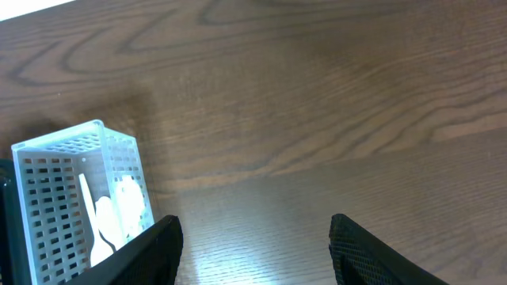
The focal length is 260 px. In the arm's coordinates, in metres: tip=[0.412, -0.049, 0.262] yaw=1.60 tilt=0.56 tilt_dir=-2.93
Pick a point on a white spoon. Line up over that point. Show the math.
White spoon: pixel (101, 249)
Spot straight below the gripper: (273, 189)
Error right in the image ≈ -0.251 m
Error up in the image ≈ -0.091 m
Image right, in the arm's axes = (cos(yaw), sin(yaw)) = (cos(1.60), sin(1.60)) = (-0.029, 1.000)
Image up, in the arm's axes = (-sin(yaw), cos(yaw)) = (-1.000, -0.029)
Move = error right × image right + error up × image up = -0.251 × (-0.029, 1.000) + (-0.091) × (-1.000, -0.029) = (0.098, -0.248) m
Goal = tip + move = (0.412, -0.049) + (0.098, -0.248) = (0.510, -0.297) m
Distance to move = √(0.098² + (-0.248)²) = 0.267 m
Lined up before the move (within 0.02 m)? 0.267 ≥ 0.02, so no
